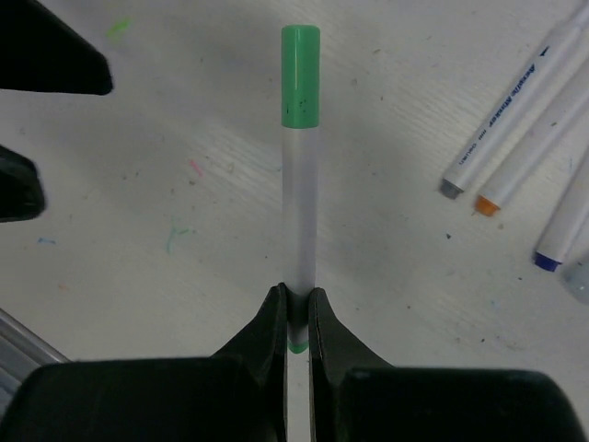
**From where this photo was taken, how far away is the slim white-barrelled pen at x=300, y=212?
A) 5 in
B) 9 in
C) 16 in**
A)

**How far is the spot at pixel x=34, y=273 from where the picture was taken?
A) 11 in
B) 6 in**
A)

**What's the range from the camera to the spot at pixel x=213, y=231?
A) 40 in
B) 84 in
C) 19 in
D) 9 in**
D)

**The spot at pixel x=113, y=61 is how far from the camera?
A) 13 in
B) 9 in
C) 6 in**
B)

